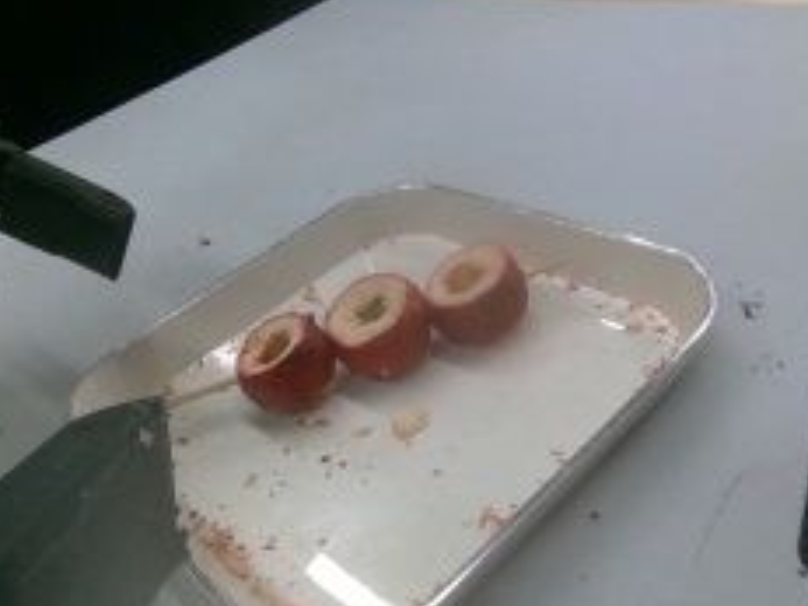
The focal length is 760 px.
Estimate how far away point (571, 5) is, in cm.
44.5
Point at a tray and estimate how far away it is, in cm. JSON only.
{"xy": [362, 502], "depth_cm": 18.9}
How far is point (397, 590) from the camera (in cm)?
16.8
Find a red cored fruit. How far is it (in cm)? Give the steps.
Location: (477, 281)
Endpoints: (440, 332), (512, 260)
Span in the image = √((512 - 440)² + (332 - 260)²) = 102 px
Actual span ≈ 2.8 cm
Distance from the camera = focal length × actual span / span in the image = 760 × 2.8 / 102 = 20.9 cm
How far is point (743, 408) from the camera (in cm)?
18.6
